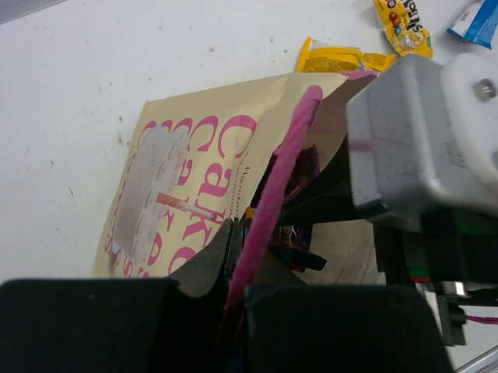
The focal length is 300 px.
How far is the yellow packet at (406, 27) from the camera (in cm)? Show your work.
Real size: about 4.9 cm
Edges: (385, 35), (419, 23)
Size in pixels = sqrt((419 - 385)^2 + (35 - 23)^2) = 36 px
Depth = focal length * real size / size in pixels = 300 * 4.9 / 36 = 40.8 cm
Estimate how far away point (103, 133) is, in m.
0.411
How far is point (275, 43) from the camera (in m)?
0.443
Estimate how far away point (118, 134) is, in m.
0.412
